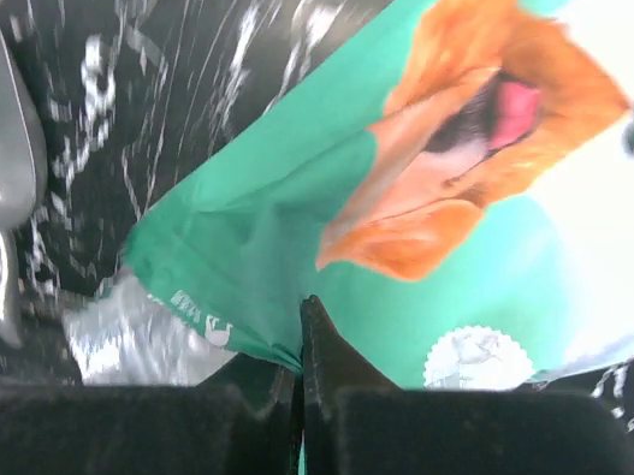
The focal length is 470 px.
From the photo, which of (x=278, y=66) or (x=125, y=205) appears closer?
(x=278, y=66)

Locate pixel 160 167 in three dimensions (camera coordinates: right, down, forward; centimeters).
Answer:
(-11.7, -5.2, 35.0)

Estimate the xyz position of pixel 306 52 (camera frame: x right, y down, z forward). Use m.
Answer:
(-0.008, -0.126, 0.322)

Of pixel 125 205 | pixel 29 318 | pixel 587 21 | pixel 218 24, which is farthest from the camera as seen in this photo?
pixel 29 318

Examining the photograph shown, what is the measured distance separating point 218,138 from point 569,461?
13.20 inches

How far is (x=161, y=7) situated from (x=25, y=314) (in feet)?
0.914

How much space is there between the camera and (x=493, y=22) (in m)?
0.167

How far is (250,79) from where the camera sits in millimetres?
329

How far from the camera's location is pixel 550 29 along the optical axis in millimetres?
165

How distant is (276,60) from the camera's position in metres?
0.324

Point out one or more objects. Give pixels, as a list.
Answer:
- teal-and-white bag [283,217]

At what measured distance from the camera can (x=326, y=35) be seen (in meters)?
0.319

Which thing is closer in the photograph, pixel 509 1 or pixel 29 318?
pixel 509 1

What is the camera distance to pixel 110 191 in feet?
1.170

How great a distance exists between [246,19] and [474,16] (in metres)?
0.194

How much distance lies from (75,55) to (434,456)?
14.67 inches

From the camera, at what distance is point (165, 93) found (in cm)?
33.3

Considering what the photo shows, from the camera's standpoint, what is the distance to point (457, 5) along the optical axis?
0.169 m
